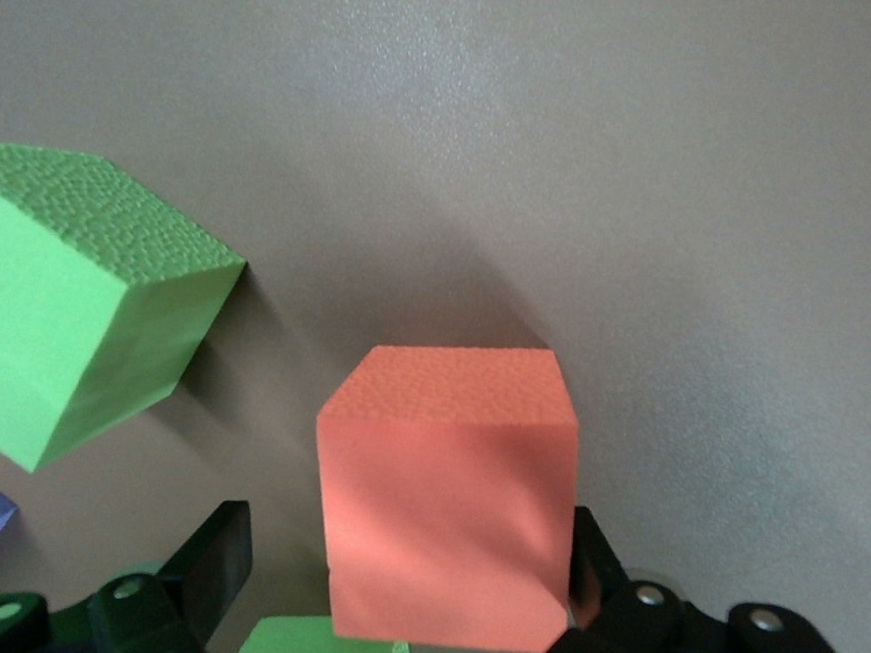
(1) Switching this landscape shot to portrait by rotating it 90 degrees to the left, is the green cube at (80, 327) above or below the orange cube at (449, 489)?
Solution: below
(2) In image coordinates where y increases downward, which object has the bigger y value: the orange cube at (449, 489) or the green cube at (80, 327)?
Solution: the orange cube
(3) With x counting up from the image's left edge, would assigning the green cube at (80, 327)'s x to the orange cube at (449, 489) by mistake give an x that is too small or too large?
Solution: too small
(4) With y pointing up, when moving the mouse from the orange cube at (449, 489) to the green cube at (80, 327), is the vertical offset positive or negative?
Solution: positive
